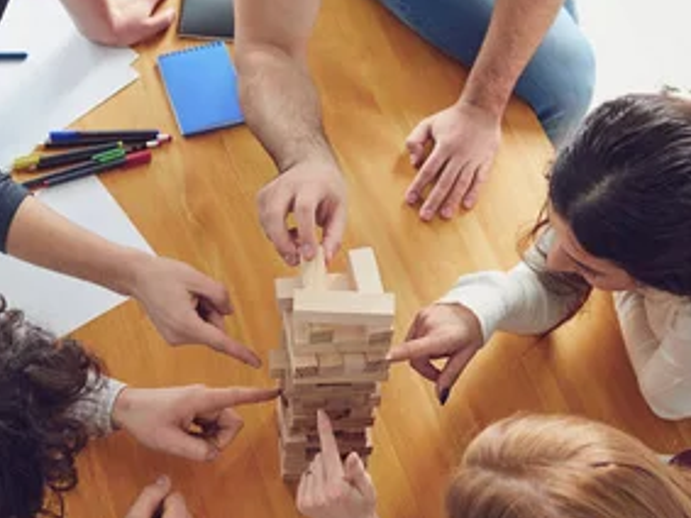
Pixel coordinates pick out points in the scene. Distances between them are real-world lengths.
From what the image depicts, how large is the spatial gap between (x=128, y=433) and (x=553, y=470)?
0.59 meters

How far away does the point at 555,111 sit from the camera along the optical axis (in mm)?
1889

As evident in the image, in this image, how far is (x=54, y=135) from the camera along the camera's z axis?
1.62 meters

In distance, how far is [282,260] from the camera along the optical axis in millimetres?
1555

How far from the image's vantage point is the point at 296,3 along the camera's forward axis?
1.63m

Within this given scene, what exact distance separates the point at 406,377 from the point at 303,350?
0.34 meters

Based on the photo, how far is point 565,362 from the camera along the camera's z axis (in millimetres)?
1503

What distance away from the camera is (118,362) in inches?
58.1

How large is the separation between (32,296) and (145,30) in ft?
1.60

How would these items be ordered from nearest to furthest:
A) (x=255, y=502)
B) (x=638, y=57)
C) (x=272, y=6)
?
(x=255, y=502) < (x=272, y=6) < (x=638, y=57)

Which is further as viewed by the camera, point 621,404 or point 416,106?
point 416,106

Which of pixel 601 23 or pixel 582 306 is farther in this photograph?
pixel 601 23

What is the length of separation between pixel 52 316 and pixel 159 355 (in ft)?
0.56

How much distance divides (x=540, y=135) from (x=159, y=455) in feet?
2.57

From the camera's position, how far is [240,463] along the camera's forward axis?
140 cm

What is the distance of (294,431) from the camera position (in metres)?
1.30

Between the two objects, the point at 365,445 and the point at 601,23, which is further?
the point at 601,23

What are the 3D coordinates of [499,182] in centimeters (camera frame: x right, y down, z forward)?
(23, -12, 165)

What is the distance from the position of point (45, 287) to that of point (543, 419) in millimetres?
754

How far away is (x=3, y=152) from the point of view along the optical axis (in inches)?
64.0

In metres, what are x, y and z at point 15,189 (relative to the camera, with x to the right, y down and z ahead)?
(-0.46, -0.10, 1.48)

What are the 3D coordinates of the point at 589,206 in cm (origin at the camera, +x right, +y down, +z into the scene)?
(30, -6, 135)

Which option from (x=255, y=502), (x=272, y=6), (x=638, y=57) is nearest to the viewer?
(x=255, y=502)
